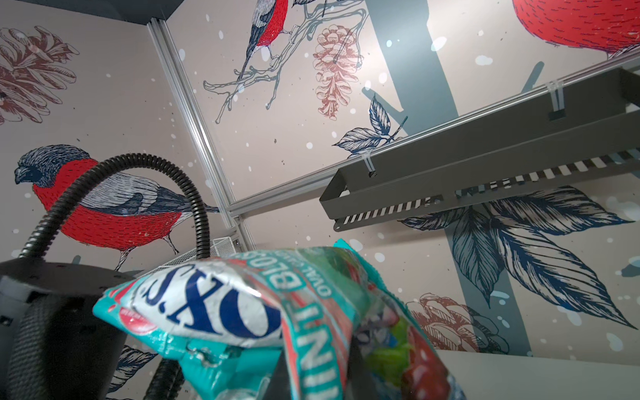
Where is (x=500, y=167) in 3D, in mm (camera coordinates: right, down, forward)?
(206, -34, 297)

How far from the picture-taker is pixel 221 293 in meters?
0.08

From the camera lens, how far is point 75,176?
0.53 m

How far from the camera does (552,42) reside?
369 mm

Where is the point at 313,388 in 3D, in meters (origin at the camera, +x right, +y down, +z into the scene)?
(-0.002, 0.045, 0.067)

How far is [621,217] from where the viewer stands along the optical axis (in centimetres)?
38.5

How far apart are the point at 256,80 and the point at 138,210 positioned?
1.321 ft

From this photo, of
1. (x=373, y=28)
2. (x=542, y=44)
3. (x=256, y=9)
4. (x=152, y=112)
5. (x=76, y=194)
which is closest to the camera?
(x=76, y=194)

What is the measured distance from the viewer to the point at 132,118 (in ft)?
2.09

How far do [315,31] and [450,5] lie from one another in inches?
10.01

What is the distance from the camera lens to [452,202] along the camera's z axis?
343mm

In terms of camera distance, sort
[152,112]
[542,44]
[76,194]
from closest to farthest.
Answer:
[76,194] < [542,44] < [152,112]

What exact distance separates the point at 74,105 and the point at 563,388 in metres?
1.03

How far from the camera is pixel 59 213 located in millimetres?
153

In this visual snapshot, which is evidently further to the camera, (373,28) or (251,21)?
(251,21)

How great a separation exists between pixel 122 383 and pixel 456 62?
844 millimetres

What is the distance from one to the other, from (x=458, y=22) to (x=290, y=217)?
1.726ft

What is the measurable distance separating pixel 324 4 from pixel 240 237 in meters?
0.59

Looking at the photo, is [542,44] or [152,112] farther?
[152,112]

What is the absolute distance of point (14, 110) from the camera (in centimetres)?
48.3

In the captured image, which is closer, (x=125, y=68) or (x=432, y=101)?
(x=432, y=101)

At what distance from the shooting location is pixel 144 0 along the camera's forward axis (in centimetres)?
65.4

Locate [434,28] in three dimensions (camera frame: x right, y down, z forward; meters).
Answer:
(0.194, -0.271, 0.436)
